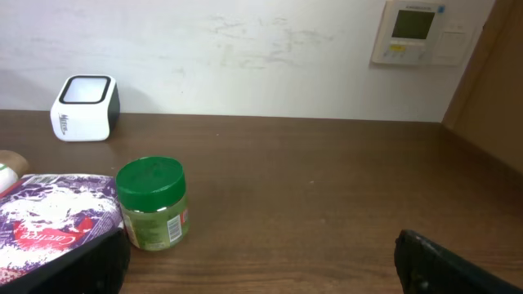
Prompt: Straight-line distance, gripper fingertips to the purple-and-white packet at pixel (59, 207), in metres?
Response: 0.246 metres

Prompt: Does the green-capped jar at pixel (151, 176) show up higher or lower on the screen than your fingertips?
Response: higher

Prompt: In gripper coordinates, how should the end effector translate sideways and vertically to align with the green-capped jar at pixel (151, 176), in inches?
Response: 4.3 inches left, 2.7 inches down

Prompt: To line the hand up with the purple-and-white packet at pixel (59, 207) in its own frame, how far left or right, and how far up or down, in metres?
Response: 0.191 metres left, 0.086 metres down

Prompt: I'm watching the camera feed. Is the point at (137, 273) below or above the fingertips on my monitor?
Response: below

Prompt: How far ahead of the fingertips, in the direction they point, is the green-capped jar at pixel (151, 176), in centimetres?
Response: 15.8 centimetres

